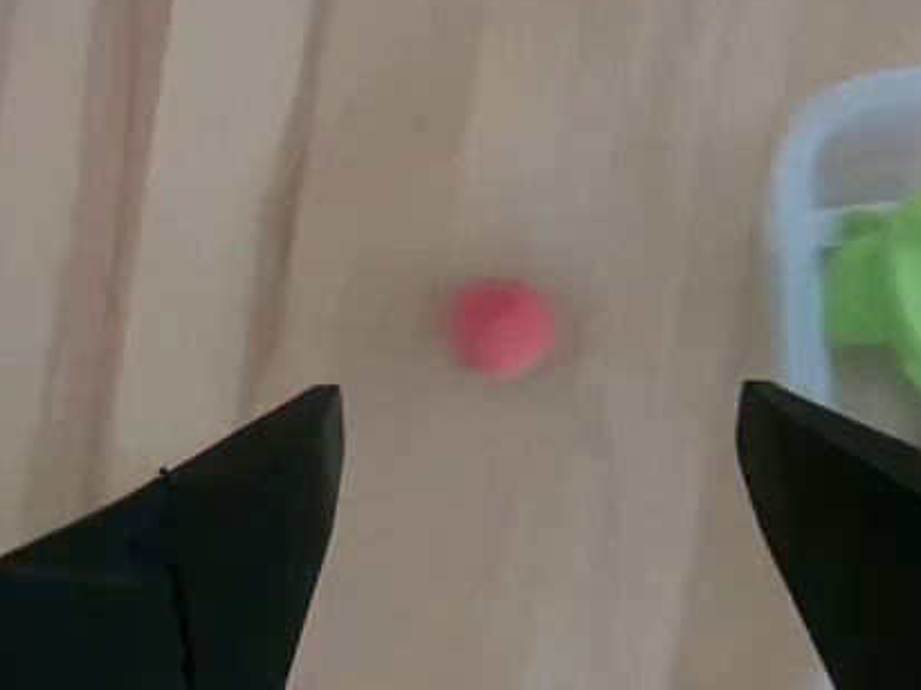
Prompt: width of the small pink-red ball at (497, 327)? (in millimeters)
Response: 34 millimeters

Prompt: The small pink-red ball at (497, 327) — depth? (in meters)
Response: 0.206 meters

